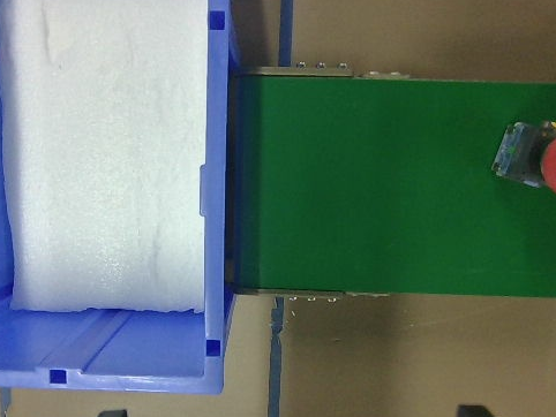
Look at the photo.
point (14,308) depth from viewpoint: 41 centimetres
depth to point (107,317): 41 centimetres
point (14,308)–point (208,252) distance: 20 centimetres
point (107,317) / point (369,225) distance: 21 centimetres
